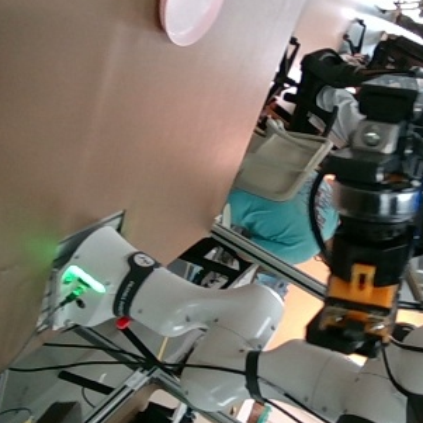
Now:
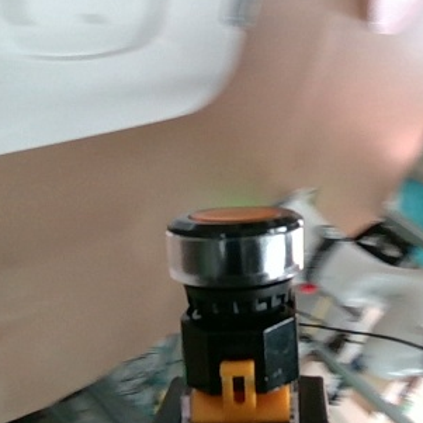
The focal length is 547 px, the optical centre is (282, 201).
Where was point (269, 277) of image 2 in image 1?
moved
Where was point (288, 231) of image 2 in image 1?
moved
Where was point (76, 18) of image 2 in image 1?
out of view
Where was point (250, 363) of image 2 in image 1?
moved
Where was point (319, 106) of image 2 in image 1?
[116, 124]
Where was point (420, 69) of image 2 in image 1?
[231, 80]
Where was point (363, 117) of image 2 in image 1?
[172, 132]
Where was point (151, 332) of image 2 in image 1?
out of view
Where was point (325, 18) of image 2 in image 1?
[107, 29]
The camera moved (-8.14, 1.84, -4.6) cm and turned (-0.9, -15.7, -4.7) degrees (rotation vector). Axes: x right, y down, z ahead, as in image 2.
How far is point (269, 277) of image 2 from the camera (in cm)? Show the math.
Match in image 1: it moved, so can't triangulate
Depth by eye: about 13.6 cm
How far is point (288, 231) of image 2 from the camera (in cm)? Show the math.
Match in image 1: it moved, so can't triangulate
Depth by eye: about 13.9 cm
